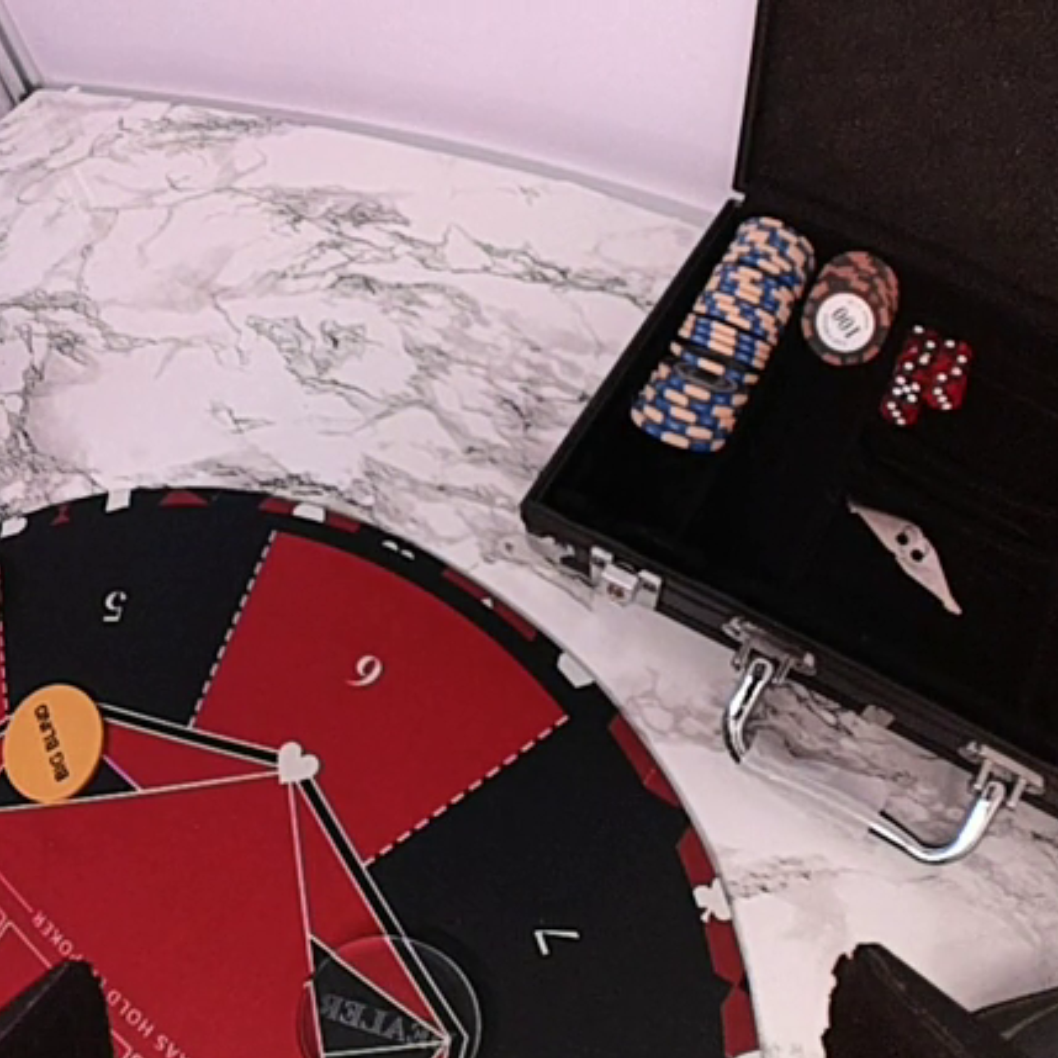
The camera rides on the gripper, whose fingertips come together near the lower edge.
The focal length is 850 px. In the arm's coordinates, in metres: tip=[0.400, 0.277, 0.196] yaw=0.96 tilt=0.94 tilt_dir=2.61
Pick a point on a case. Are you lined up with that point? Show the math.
Case: at (1056, 161)
Spot straight below the gripper: (526, 1005)
Error right in the image ≈ 0.236 m
Error up in the image ≈ 0.273 m
Image right, in the arm's axes = (cos(yaw), sin(yaw)) = (cos(0.96), sin(0.96)) = (0.574, 0.819)
Image up, in the arm's axes = (-sin(yaw), cos(yaw)) = (-0.819, 0.574)
Move = error right × image right + error up × image up = 0.236 × (0.574, 0.819) + 0.273 × (-0.819, 0.574) = (-0.088, 0.350) m
Target = tip + move = (0.400, 0.277) + (-0.088, 0.350) = (0.312, 0.627) m
Distance to move = √((-0.088)² + 0.350²) = 0.361 m
Lined up (within 0.02 m)? 0.361 ≥ 0.02, so no
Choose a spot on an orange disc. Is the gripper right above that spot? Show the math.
Orange disc: at (53, 746)
Spot straight below the gripper: (526, 1005)
Error right in the image ≈ -0.185 m
Error up in the image ≈ 0.091 m
Image right, in the arm's axes = (cos(yaw), sin(yaw)) = (cos(0.96), sin(0.96)) = (0.574, 0.819)
Image up, in the arm's axes = (-sin(yaw), cos(yaw)) = (-0.819, 0.574)
Move = error right × image right + error up × image up = -0.185 × (0.574, 0.819) + 0.091 × (-0.819, 0.574) = (-0.181, -0.099) m
Target = tip + move = (0.400, 0.277) + (-0.181, -0.099) = (0.219, 0.178) m
Distance to move = √((-0.181)² + (-0.099)²) = 0.206 m
Lined up (within 0.02 m)? 0.206 ≥ 0.02, so no
